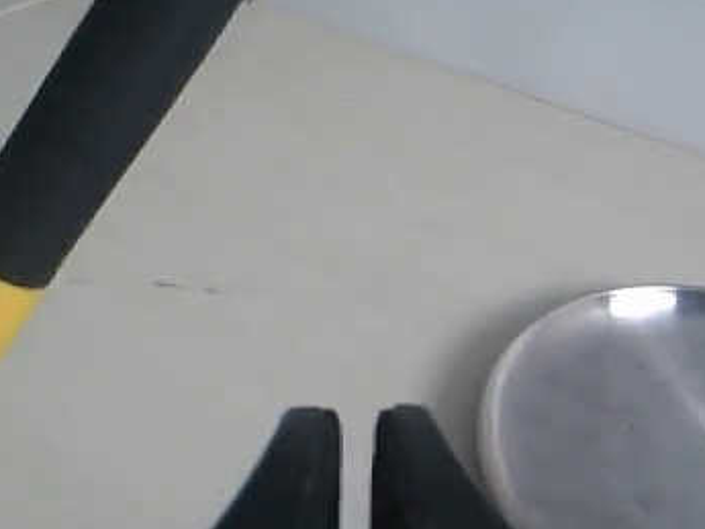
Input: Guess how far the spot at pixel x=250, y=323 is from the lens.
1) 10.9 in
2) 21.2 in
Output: 2)
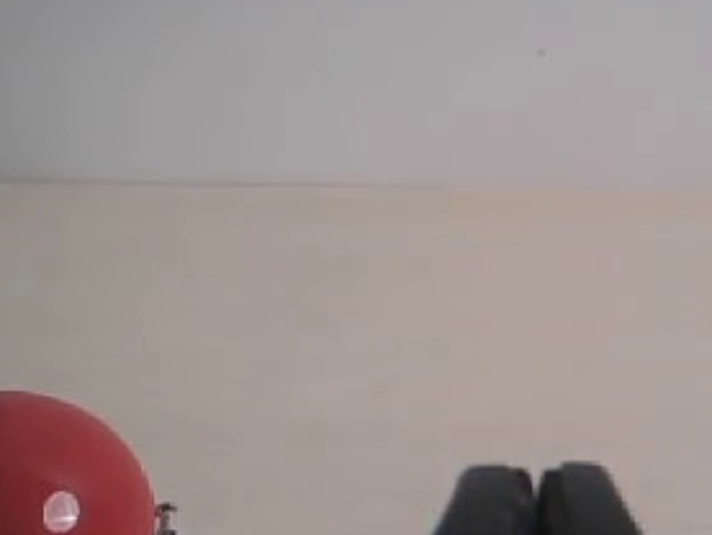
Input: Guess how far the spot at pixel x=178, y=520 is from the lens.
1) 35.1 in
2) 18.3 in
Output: 2)
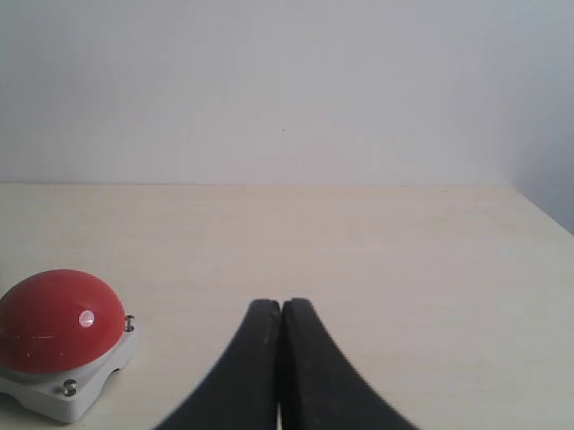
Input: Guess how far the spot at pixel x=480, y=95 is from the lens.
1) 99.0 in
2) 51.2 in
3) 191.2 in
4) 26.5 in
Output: 4)
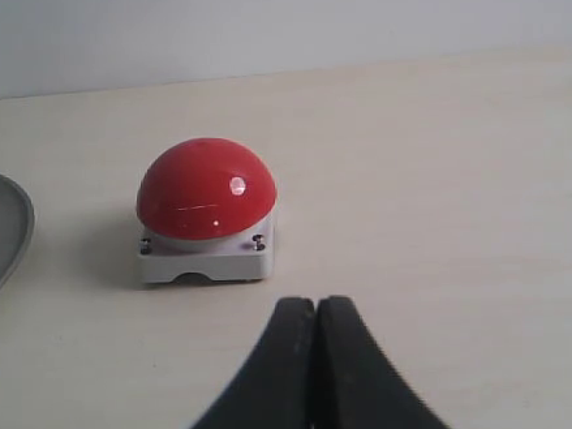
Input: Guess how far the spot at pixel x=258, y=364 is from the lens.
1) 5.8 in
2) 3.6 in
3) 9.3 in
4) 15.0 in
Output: 2)
